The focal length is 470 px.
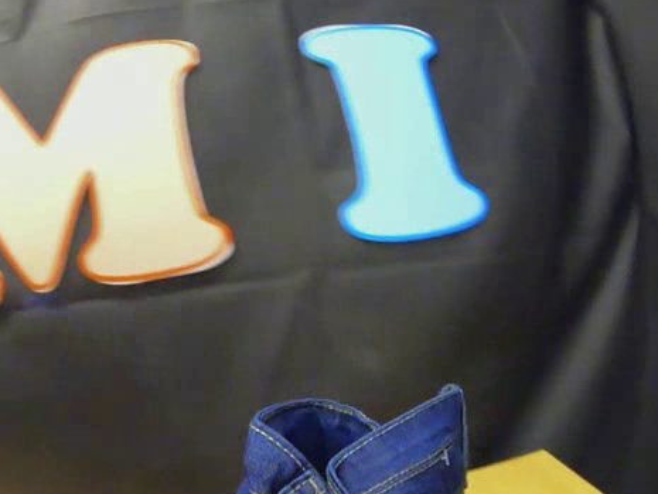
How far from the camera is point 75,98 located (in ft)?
1.78

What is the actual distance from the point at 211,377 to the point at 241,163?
0.35 meters

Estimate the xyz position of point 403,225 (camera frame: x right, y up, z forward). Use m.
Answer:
(0.116, 0.039, 0.689)

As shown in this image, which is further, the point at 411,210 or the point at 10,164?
the point at 411,210

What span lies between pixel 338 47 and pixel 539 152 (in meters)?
0.39

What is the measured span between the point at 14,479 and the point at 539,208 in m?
1.05

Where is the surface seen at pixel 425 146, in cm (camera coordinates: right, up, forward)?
(15.6, 18.5, 70.0)

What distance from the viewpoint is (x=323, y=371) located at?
2.166 ft

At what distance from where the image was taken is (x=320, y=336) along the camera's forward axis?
0.66 meters

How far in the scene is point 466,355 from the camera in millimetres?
726

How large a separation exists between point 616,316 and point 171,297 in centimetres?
74.3

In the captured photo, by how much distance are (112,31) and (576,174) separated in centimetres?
80.4

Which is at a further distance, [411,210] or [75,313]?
[411,210]

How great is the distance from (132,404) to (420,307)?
0.47 metres

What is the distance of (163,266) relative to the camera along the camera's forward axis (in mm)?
587

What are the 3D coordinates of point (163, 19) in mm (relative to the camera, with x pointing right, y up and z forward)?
(-240, 419, 594)

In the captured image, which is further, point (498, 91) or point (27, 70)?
point (498, 91)

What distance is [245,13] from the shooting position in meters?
0.63

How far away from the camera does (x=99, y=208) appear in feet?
1.83

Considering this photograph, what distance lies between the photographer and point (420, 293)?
2.274 feet

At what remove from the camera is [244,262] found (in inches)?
24.60
